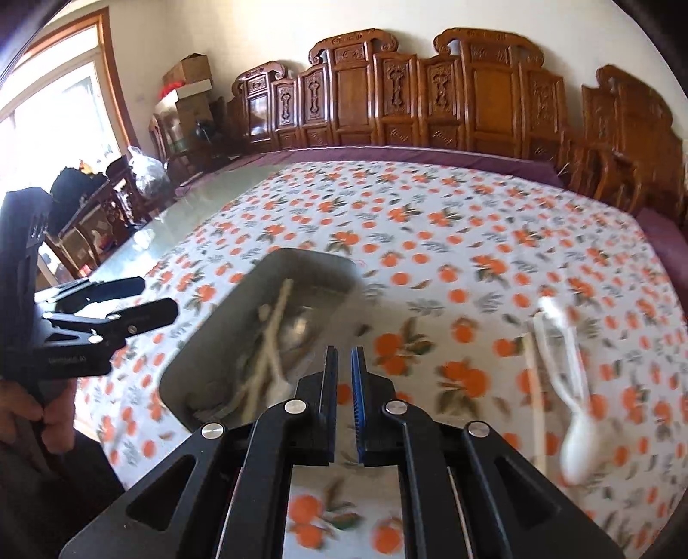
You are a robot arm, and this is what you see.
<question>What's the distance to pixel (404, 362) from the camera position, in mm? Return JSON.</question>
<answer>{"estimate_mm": 227}</answer>
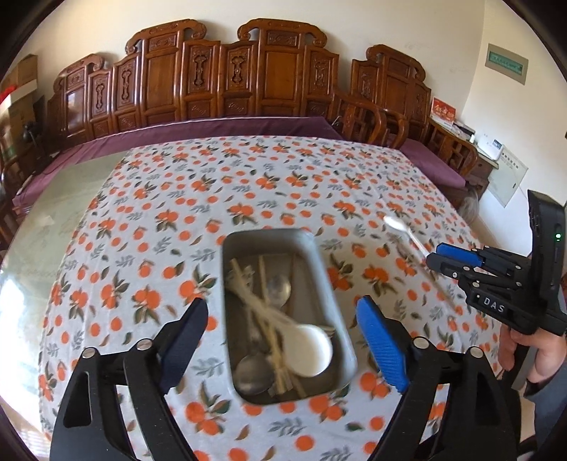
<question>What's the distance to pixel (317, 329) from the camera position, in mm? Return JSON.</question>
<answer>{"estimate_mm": 225}</answer>
